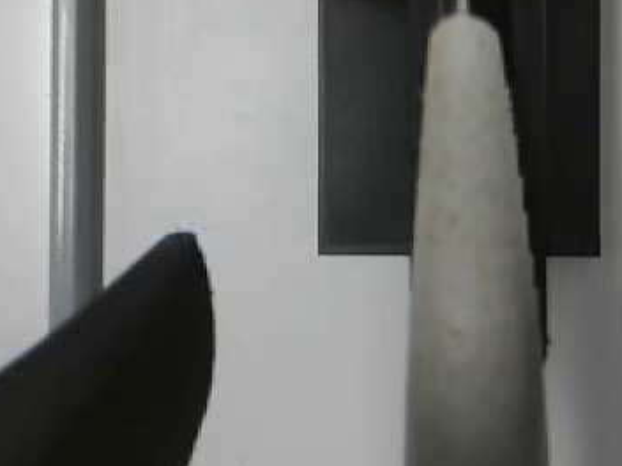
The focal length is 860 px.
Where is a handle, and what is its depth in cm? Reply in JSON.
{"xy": [477, 345], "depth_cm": 10.1}
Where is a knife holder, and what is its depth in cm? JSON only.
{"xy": [371, 117], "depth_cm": 23.6}
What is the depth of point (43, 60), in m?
0.233
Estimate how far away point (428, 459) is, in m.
0.099
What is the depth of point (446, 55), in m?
0.105
